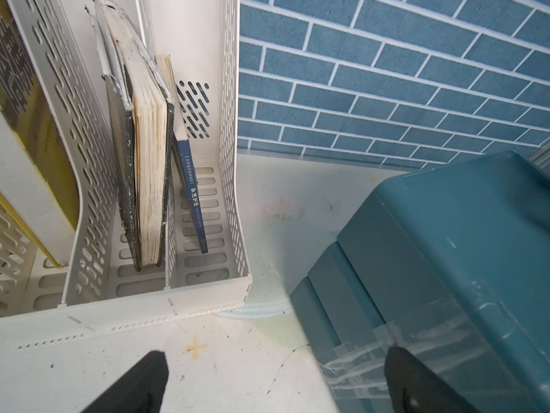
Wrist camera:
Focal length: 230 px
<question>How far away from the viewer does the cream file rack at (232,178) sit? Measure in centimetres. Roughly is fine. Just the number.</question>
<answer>30</answer>
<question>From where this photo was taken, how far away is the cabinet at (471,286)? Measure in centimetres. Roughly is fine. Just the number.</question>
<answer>12</answer>
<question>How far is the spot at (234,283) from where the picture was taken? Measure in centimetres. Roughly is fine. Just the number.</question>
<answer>24</answer>
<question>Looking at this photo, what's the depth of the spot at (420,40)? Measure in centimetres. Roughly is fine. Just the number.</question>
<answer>38</answer>
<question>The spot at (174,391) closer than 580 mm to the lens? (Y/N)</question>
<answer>Y</answer>
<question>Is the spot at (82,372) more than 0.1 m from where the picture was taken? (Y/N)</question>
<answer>Y</answer>
